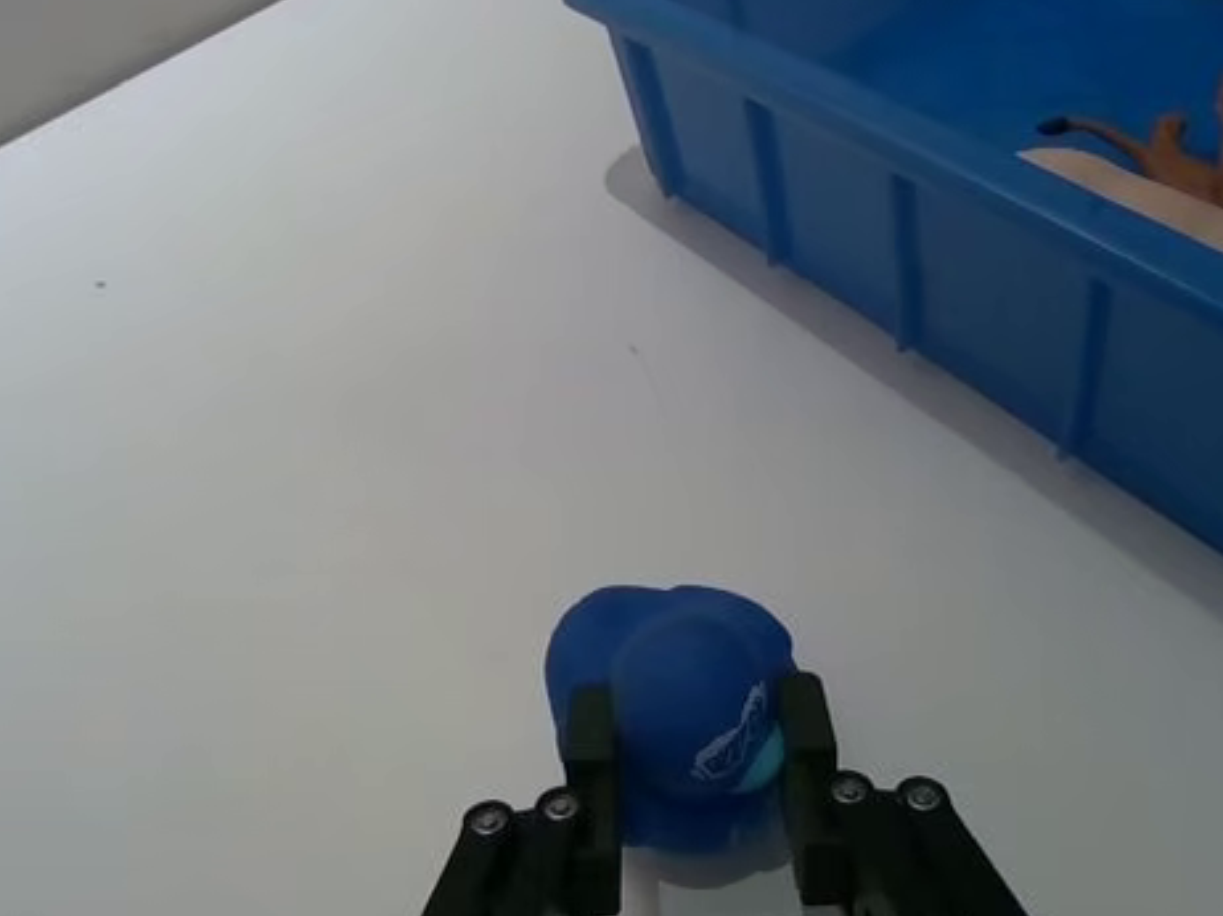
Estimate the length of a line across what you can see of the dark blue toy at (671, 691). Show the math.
Actual span ≈ 4.2 cm
Endpoints: (671, 589), (671, 848)
Apparent span = 848 − 589 = 259 px
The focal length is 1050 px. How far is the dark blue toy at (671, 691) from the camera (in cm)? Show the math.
Distance from the camera = focal length × actual span ÷ apparent span = 1050 × 4.2 ÷ 259 = 17.0 cm
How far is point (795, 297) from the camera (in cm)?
27.1
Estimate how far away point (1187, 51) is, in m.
0.299
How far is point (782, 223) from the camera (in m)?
0.265
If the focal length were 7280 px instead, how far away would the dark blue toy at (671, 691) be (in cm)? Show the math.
Distance from the camera = focal length × actual span ÷ apparent span = 7280 × 4.2 ÷ 259 = 118.1 cm
